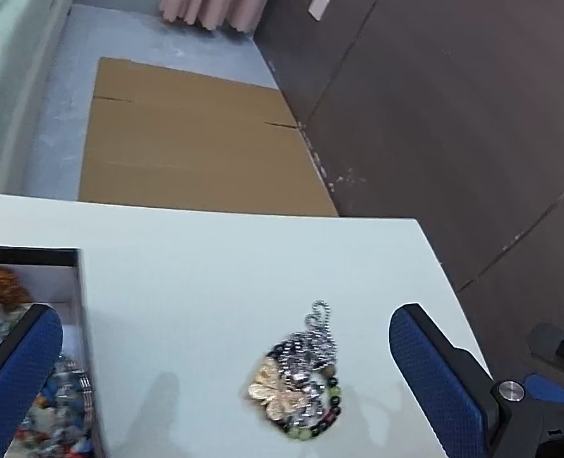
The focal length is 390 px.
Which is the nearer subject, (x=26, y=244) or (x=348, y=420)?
(x=26, y=244)

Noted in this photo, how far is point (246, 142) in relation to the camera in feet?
3.733

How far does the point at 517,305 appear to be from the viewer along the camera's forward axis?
0.623m

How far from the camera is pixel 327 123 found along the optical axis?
1165 mm

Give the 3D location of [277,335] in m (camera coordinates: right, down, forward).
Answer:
(-0.002, 0.074, 0.265)

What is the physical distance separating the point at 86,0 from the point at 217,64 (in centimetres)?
65.4

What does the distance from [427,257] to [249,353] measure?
9.08 inches

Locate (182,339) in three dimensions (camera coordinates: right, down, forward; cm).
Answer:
(-6.0, 7.0, 23.2)

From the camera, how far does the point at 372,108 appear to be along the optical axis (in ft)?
3.256

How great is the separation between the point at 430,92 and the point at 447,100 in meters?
0.055

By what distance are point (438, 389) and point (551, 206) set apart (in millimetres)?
665

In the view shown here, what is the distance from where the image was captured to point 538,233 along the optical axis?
1.950ft

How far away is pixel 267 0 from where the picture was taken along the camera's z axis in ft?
5.001

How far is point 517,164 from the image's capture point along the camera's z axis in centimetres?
63.6

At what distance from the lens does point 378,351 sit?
0.293 m

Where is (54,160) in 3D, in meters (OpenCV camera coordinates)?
(-0.528, -0.154, 0.792)

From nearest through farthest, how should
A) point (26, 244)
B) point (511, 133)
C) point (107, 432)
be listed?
point (107, 432), point (26, 244), point (511, 133)

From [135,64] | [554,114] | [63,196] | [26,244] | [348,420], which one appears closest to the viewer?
[26,244]

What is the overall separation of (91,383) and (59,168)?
0.804 m

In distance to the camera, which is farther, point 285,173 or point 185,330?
point 285,173

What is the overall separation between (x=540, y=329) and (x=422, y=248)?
0.232m

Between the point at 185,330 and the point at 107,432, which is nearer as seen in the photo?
the point at 107,432

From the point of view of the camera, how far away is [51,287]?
0.595 feet
